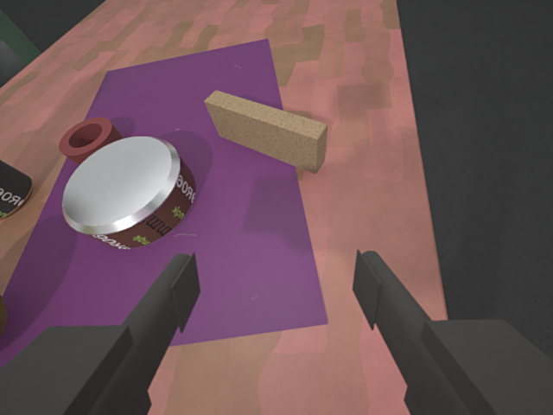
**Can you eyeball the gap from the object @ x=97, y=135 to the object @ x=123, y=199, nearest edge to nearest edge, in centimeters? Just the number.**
3

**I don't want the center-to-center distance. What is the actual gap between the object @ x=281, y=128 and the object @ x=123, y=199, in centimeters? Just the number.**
4

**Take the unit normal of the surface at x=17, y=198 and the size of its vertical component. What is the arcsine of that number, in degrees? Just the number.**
1

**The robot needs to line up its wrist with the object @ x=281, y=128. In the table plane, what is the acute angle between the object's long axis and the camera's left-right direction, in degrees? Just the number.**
32

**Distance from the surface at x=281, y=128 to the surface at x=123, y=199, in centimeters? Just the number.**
11

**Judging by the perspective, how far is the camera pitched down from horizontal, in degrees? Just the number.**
60

